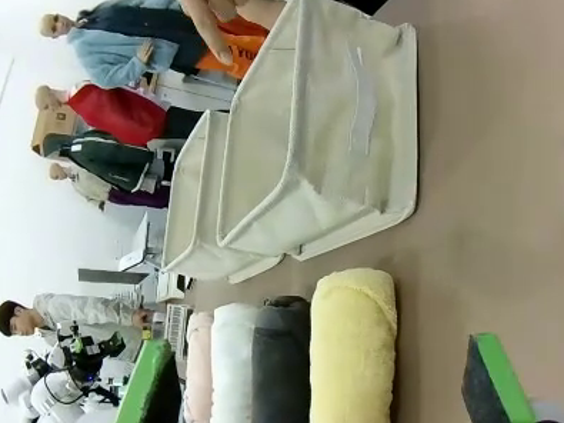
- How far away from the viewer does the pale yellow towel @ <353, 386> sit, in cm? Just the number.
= 42.2
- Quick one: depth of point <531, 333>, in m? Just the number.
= 0.317
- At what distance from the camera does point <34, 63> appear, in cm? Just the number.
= 451.1
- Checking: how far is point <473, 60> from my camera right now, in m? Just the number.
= 0.425
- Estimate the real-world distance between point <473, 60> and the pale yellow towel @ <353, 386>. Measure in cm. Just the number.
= 30.3
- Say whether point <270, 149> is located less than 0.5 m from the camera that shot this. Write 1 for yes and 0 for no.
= 0
